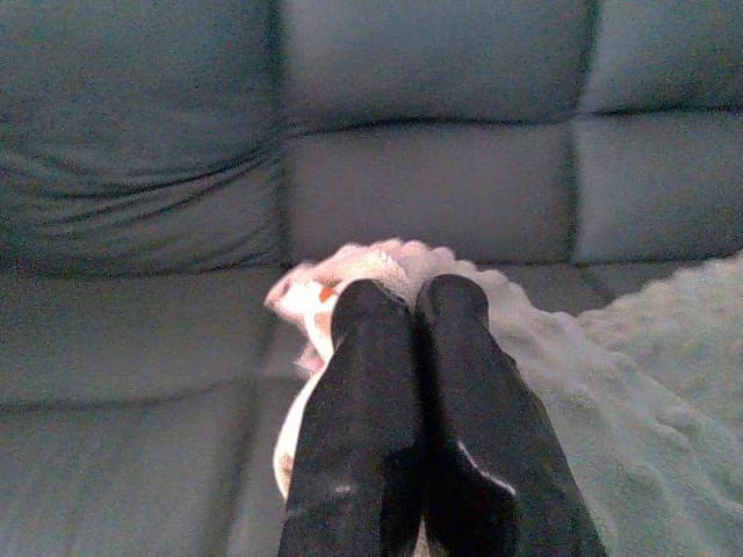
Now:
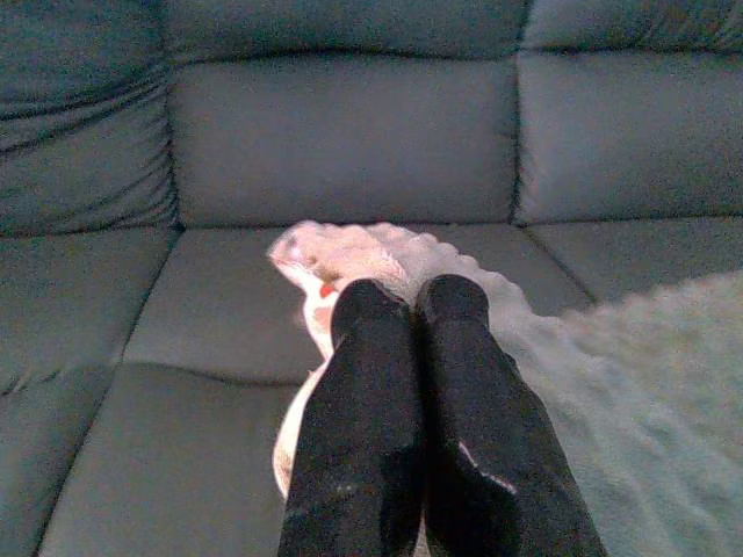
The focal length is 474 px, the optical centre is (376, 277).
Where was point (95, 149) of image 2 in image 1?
[226, 204]
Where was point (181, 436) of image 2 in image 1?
hidden
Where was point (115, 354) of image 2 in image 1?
[256, 367]
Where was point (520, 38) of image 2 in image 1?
[577, 104]
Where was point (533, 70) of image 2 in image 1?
[589, 131]
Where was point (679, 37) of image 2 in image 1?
[725, 100]
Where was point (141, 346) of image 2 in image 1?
[272, 364]
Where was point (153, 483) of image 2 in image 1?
hidden
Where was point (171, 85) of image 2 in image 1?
[283, 152]
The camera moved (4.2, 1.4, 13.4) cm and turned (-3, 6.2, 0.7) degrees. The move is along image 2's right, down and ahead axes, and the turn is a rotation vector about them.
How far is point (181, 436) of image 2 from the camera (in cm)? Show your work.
Match in image 1: hidden, so can't triangulate
Estimated depth ≈ 40.7 cm
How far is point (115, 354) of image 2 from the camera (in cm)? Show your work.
Match in image 1: (256, 367)
Lens distortion: small
With the camera's turn undone = (256, 367) rotated by (3, -6.2, -0.7) degrees = (202, 346)
Shift in x = 202 − 115 = 87 px
Pixels from centre = 202 − 376 = -174 px
Depth = (focal length × move right − pixels from centre × move ahead) / shift = (474 × 4.2 − (-174) × 13.4) / 87 = (1990.8 − (-2331.6)) / 87 = 4322.4 / 87 = 49.7 cm
